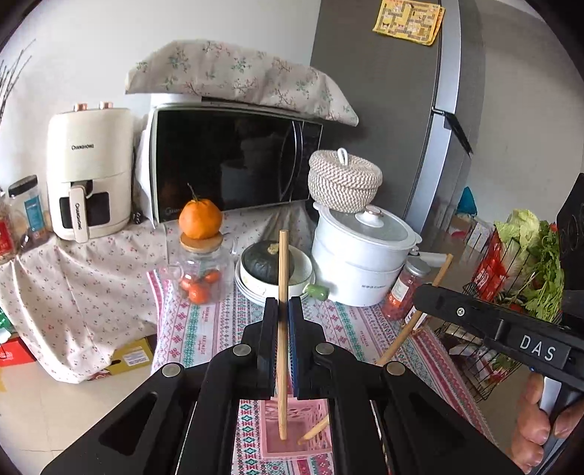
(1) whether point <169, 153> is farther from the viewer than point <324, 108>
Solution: no
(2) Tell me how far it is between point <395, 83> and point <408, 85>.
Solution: roughly 48 millimetres
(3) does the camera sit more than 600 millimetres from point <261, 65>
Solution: no
